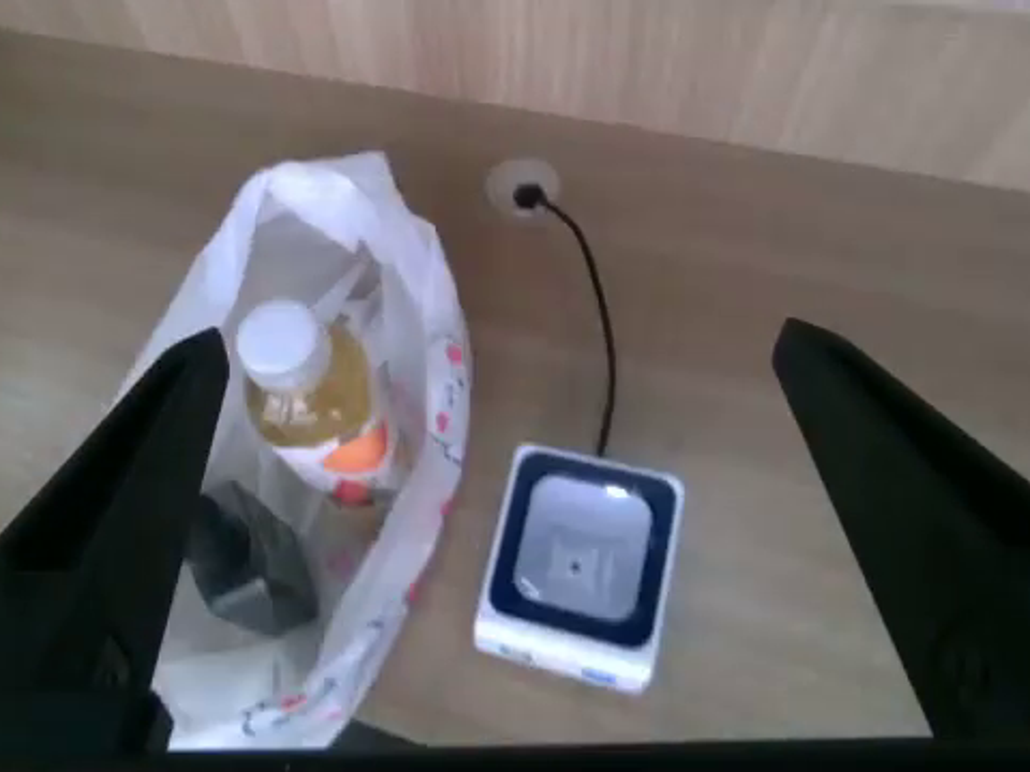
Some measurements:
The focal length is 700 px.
Vertically in the frame, which direction is the bottle @ (312, 395) from the bag @ (322, 243): down or up? -> down
Is the bag @ (322, 243) at a larger or smaller distance from the camera than the bottle @ (312, 395)? Say farther or closer. -> farther
Is a gripper opening of 10 centimetres wide enough to fit around the bottle @ (312, 395)? -> Yep.
